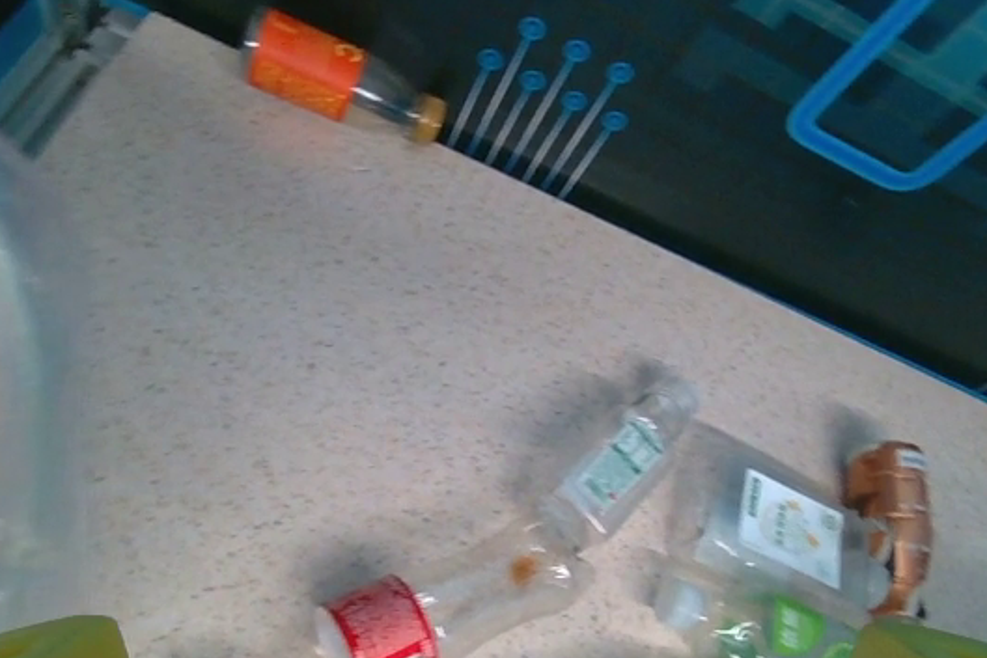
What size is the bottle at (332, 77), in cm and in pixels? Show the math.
Physical size ≈ 15.7 cm
Endpoints: (244, 38), (439, 126)
Apparent size = sqrt((439 - 244)^2 + (126 - 38)^2) = 214 px
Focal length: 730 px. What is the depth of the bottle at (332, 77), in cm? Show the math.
Depth = focal length * physical size / apparent size = 730 * 15.7 / 214 = 53.6 cm
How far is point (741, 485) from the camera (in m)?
0.515
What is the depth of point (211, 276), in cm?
49.4
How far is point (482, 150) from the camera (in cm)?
63.8
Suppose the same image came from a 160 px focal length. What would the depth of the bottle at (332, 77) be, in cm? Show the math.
Depth = focal length * physical size / apparent size = 160 * 15.7 / 214 = 11.7 cm
